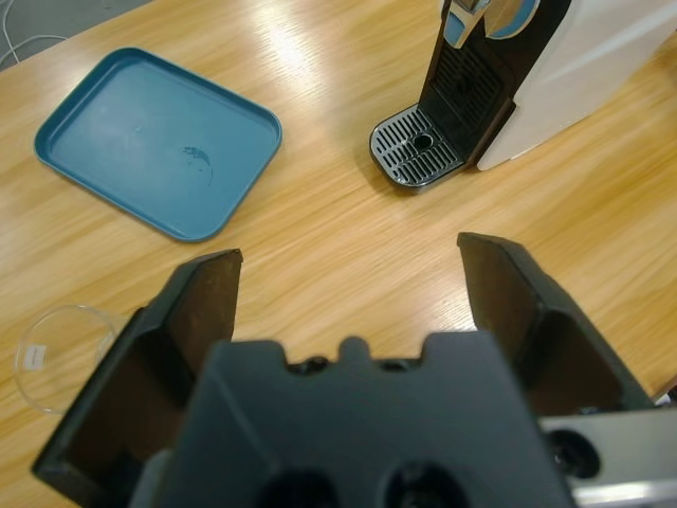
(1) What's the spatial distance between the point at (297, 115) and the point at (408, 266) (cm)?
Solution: Around 21.0 centimetres.
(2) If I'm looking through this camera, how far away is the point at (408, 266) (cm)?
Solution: About 31.3 centimetres from the camera.
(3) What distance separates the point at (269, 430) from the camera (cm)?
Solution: Close to 4.5 centimetres.
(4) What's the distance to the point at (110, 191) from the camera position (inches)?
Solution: I'd estimate 12.8 inches.
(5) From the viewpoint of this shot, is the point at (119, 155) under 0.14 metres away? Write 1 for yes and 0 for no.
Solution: 0
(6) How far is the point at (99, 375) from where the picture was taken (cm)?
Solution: Approximately 6.3 centimetres.
